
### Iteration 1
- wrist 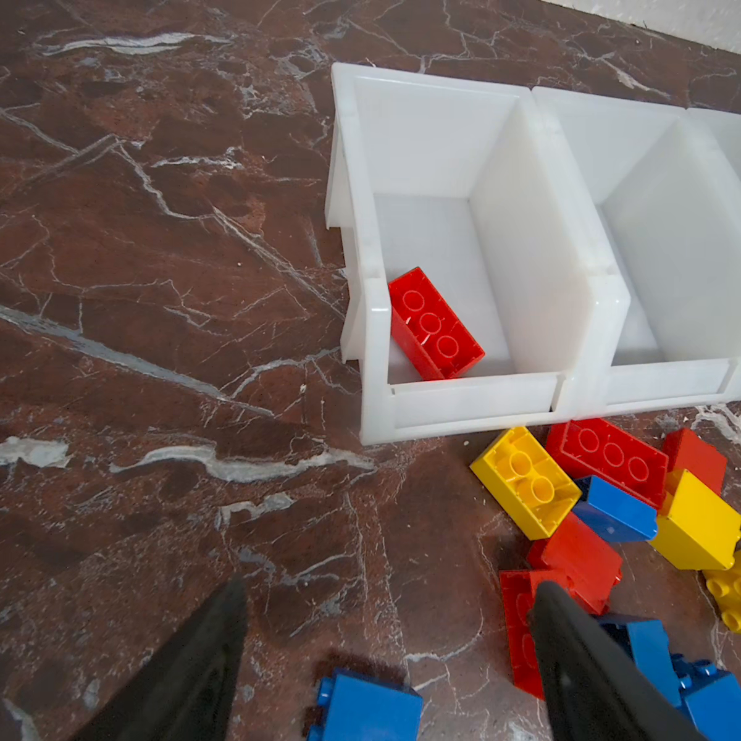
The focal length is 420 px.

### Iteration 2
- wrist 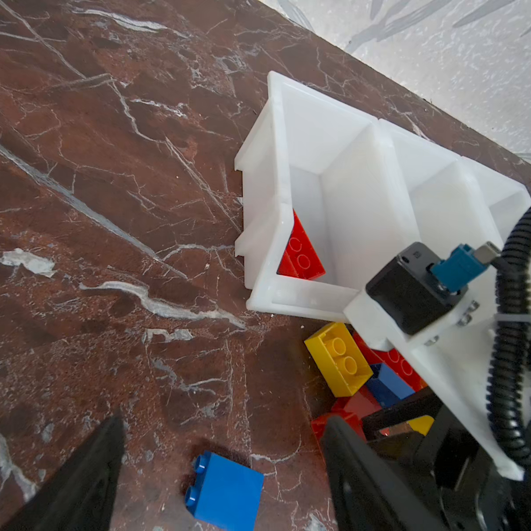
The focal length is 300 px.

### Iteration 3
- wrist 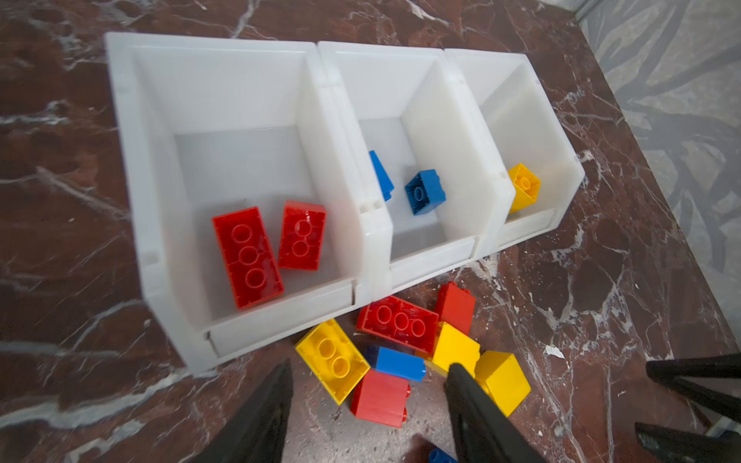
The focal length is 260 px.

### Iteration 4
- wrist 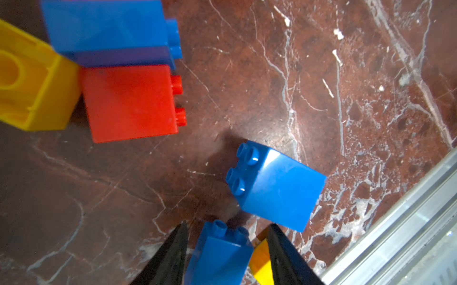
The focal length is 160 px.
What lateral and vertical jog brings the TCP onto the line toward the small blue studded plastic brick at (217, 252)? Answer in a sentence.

To center the small blue studded plastic brick at (217, 252) on the tool axis, the gripper moves 0.6 centimetres left and 1.0 centimetres down.

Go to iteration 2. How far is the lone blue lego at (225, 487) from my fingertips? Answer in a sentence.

The distance from the fingertips to the lone blue lego at (225, 487) is 11.6 centimetres.

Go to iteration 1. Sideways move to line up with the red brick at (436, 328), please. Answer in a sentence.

Measured left/right from the fingertips, the red brick at (436, 328) sits 3.0 centimetres right.

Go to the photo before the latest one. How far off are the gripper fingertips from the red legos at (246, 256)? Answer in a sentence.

From the end effector fingertips to the red legos at (246, 256) it is 13.1 centimetres.

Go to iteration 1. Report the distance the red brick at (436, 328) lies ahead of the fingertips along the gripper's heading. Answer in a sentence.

Measured along the approach axis, the fingertips are short of the red brick at (436, 328) by 16.5 centimetres.

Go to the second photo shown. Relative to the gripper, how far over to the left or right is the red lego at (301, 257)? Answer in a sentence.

Measured left/right from the fingertips, the red lego at (301, 257) sits 7.2 centimetres right.

